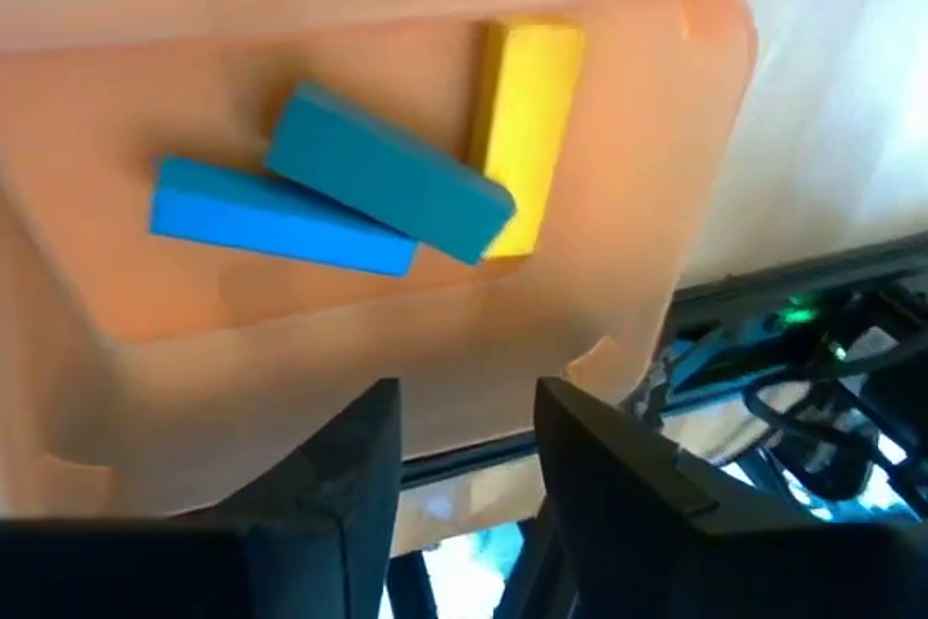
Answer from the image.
Sweeping a vertical line from the image's left edge toward its right, would it reach the long teal block at (342, 152) before the yellow bar? Answer: Yes
After turning the picture upside down, would the yellow bar end up nearer the bottom edge than the long teal block at (342, 152)? Answer: Yes
Using screen coordinates where y increases downward, is the dy needed to move a cursor from the yellow bar to the long teal block at (342, 152) positive or negative? Answer: Positive
To pan the camera from the long teal block at (342, 152) toward the yellow bar, which way should it not turn, right or left? Answer: Left
